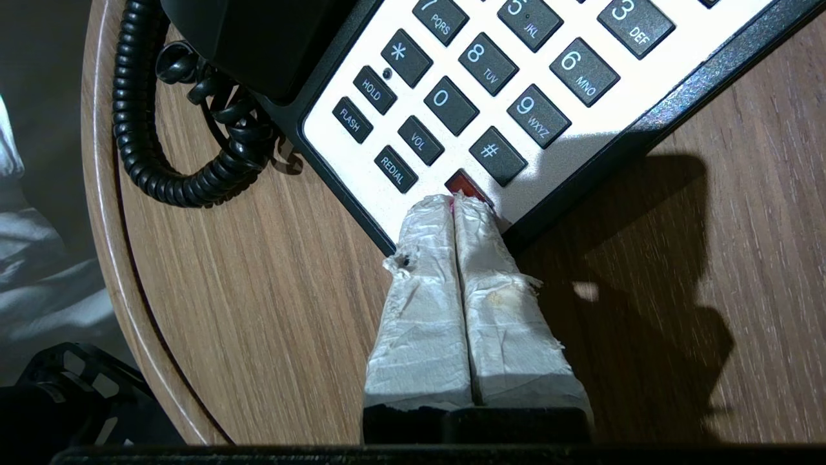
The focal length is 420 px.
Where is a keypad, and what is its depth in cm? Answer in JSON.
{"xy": [483, 59], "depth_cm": 11.8}
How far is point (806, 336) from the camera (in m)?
0.127
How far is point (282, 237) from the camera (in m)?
0.193
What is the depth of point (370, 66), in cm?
13.5
